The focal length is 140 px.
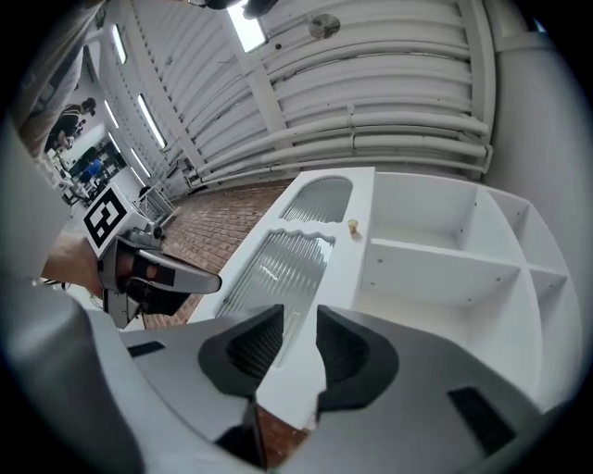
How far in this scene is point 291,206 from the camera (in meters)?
0.419

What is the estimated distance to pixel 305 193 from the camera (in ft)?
1.493

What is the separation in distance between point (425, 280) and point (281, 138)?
131.8cm

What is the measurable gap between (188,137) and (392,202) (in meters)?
3.269

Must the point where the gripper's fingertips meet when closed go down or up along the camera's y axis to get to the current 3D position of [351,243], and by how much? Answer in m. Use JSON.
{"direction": "up", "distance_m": 0.043}

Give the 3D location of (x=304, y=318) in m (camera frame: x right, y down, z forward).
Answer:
(0.006, 0.124, 0.197)

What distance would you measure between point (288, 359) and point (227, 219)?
4.161ft

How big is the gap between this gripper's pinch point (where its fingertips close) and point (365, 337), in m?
0.063

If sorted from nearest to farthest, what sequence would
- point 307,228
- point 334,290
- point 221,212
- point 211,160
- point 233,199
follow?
point 334,290
point 307,228
point 221,212
point 233,199
point 211,160

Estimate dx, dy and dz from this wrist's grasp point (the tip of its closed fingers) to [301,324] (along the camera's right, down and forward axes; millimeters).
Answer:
(9, 78, 86)

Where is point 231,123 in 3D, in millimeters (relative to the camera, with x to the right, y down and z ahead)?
(-934, -1545, 1461)

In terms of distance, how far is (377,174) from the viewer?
0.433 m

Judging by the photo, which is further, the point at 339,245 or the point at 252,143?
the point at 252,143

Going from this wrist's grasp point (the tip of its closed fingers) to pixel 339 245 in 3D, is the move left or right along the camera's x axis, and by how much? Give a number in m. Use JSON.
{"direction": "right", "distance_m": 0.082}

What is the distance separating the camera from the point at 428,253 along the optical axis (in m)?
0.213

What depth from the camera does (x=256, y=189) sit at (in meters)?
1.474

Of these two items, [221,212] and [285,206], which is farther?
[221,212]

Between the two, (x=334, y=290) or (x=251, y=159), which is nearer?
(x=334, y=290)

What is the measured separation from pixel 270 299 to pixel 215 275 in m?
0.116

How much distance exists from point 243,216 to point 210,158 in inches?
78.22

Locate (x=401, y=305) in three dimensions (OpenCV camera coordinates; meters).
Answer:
(0.308, 0.205, 0.349)

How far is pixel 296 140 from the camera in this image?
4.477 feet

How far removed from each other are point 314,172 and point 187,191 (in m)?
3.455

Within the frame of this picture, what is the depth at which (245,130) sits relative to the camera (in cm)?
149.4

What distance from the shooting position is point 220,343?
47 mm

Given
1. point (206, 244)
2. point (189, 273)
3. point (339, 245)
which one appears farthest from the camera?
point (206, 244)

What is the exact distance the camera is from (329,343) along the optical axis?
0.277ft
